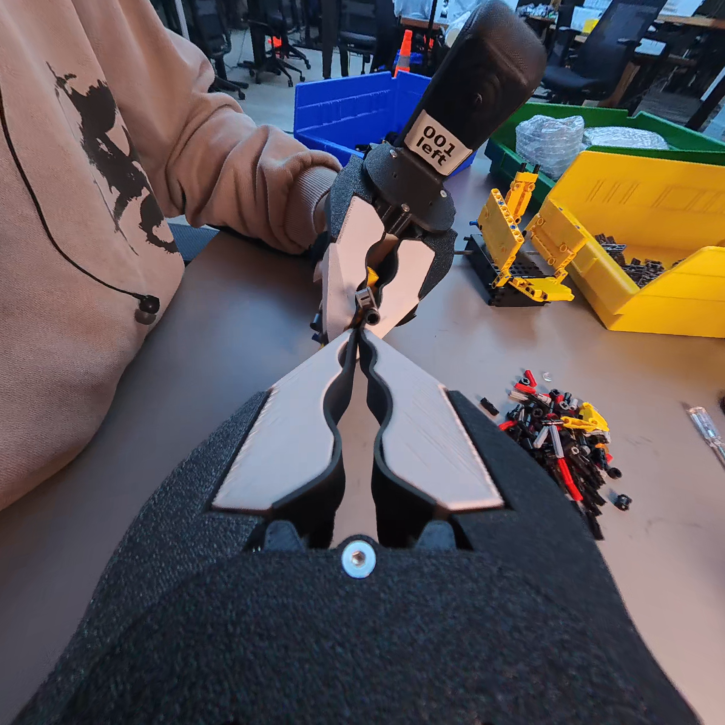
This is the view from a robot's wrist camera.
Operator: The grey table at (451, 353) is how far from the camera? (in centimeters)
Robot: Roughly 27.7 centimeters
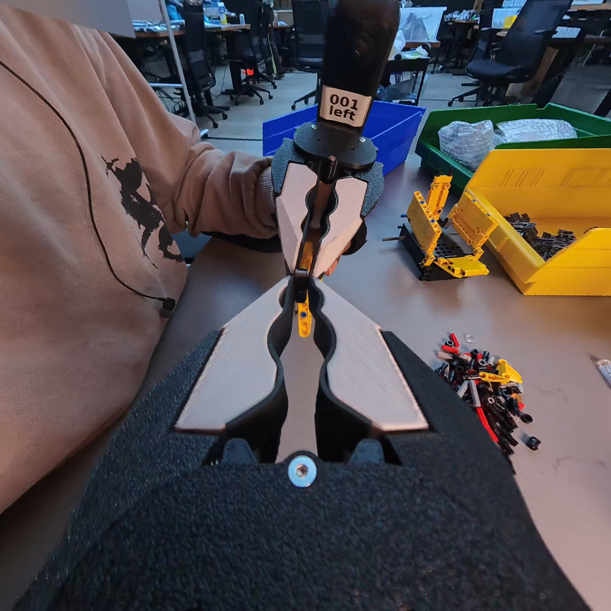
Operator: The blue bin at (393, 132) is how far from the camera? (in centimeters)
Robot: Roughly 46.5 centimeters
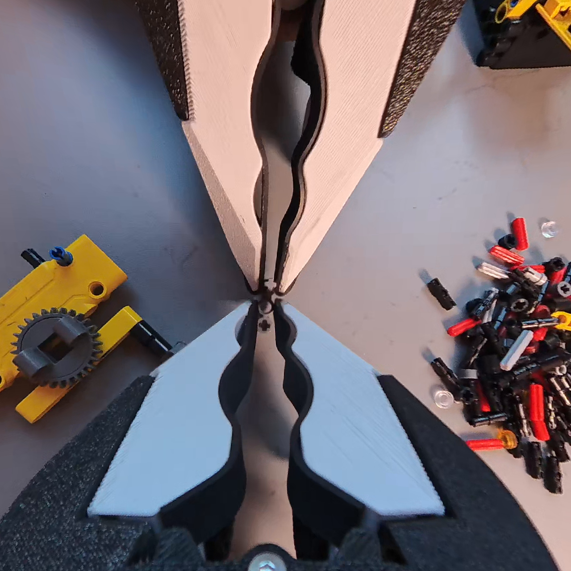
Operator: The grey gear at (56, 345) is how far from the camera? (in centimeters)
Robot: Roughly 12.7 centimeters
